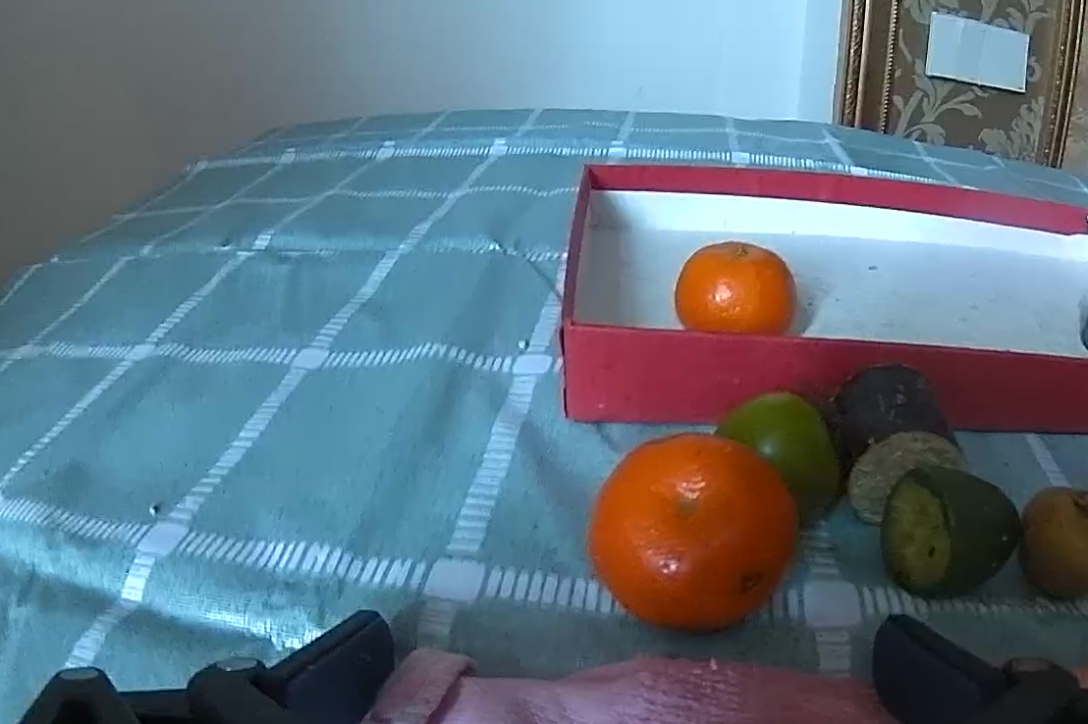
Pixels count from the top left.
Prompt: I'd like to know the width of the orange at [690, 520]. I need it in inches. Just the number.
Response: 1.7

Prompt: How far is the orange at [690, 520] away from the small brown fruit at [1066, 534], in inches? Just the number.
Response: 3.8

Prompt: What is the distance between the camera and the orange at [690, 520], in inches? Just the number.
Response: 5.7

